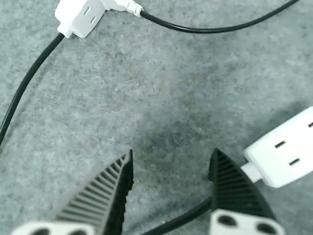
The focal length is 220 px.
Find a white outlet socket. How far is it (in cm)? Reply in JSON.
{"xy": [284, 154], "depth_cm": 13.2}
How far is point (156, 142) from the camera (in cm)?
16.0
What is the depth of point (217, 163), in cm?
11.3
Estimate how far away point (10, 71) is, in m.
0.193
